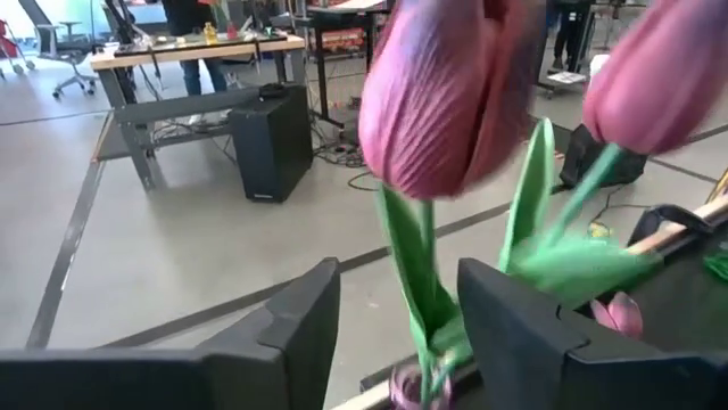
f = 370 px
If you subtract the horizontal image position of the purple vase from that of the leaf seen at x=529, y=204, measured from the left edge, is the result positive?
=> yes
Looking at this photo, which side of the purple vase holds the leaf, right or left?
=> right
